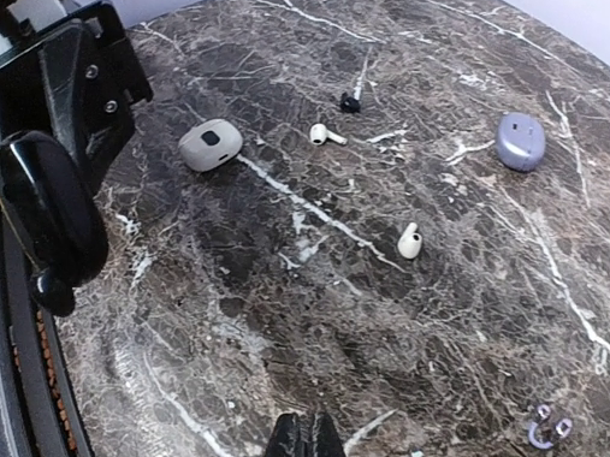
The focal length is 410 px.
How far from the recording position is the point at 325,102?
1.281ft

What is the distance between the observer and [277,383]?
240 mm

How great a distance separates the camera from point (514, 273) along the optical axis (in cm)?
27.2

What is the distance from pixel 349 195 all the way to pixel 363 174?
25 mm

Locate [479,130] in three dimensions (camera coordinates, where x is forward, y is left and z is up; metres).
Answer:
(0.360, -0.166, 0.092)

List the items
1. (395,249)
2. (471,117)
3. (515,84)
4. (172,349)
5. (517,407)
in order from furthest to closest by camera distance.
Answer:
(515,84) > (471,117) > (395,249) > (172,349) > (517,407)

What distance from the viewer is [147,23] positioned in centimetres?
53.7

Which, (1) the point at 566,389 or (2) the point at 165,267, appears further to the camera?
(2) the point at 165,267

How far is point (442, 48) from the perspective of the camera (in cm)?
44.6

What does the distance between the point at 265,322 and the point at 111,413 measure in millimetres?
120

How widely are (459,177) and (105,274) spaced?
0.295 metres

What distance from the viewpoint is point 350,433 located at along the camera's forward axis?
220mm

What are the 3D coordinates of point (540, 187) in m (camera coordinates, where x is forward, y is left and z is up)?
(0.316, -0.204, 0.035)

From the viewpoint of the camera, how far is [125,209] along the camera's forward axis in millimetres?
325

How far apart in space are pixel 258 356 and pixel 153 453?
9.2cm

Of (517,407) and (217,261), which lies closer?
(517,407)

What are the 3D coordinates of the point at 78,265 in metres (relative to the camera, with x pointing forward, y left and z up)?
(0.109, 0.067, -0.011)

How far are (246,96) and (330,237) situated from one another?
19.2 cm

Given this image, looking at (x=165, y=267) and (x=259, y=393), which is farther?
(x=165, y=267)

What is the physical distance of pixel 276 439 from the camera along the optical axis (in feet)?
0.262

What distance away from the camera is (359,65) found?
42.7cm

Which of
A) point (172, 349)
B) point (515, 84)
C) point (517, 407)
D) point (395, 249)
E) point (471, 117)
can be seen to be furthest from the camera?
point (515, 84)

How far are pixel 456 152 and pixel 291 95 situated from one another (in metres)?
0.171
